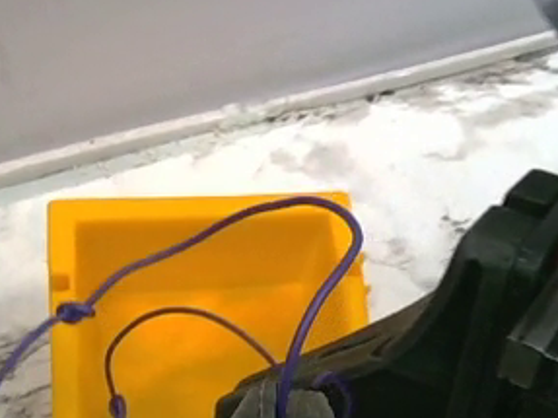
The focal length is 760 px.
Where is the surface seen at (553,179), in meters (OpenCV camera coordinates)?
(0.065, -0.007, 0.181)

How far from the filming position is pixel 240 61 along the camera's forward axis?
1.312 feet

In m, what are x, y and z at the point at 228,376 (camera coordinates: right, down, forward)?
(-0.023, 0.078, 0.350)

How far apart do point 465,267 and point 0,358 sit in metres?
0.257

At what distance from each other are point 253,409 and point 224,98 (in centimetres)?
31.1

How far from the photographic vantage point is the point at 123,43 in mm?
355

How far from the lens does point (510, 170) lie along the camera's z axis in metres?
0.431

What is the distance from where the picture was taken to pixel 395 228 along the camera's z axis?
40.3 cm

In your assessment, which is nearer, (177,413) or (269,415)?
(269,415)

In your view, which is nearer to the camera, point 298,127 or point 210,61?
point 210,61

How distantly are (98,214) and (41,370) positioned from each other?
0.303ft

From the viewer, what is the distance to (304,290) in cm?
37.0

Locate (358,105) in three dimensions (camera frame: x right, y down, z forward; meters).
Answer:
(0.045, -0.057, 0.437)

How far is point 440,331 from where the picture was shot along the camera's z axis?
6.50 inches

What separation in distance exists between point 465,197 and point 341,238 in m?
0.138

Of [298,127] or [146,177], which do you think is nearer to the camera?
[146,177]

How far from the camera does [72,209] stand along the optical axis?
296 millimetres

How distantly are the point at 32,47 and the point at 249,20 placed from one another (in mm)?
100

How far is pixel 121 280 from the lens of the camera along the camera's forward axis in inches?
13.73

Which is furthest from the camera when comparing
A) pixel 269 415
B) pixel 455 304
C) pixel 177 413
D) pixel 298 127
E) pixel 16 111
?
pixel 298 127

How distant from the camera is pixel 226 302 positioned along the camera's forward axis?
0.366 metres

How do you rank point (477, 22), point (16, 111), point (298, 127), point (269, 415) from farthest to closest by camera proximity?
point (477, 22)
point (298, 127)
point (16, 111)
point (269, 415)

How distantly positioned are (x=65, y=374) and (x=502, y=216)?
172 mm
